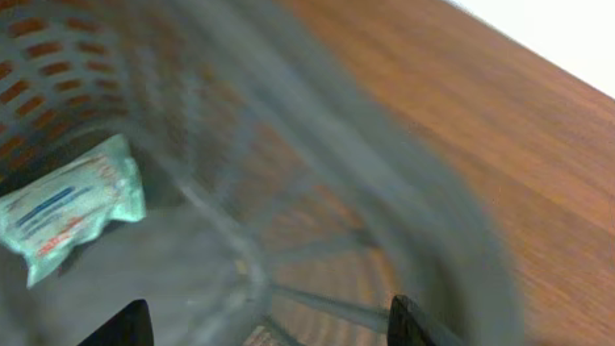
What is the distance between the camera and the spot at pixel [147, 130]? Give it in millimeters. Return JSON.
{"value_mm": 362}
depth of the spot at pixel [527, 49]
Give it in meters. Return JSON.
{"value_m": 0.504}
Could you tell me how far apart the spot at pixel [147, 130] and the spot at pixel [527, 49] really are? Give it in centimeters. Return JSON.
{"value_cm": 42.7}
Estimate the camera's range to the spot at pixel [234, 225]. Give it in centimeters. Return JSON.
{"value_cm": 36.1}
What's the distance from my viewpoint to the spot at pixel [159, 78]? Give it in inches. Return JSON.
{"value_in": 9.2}
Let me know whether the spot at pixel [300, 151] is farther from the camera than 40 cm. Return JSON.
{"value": false}
